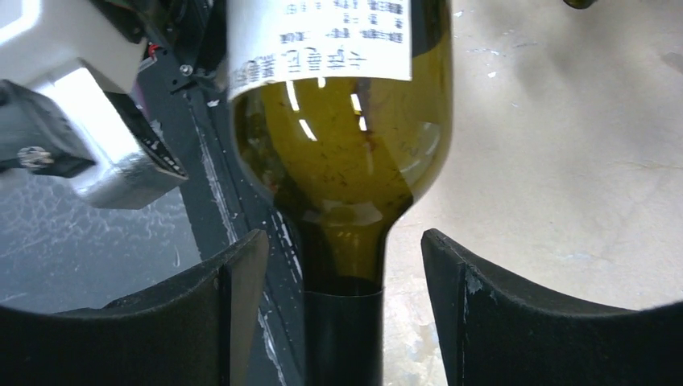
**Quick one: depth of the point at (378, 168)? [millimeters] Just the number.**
103

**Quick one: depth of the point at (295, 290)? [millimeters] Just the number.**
381

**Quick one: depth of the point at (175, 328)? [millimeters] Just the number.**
69

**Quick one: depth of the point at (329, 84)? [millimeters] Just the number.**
94

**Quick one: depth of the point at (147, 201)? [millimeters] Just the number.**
124

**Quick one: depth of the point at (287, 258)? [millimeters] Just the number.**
383

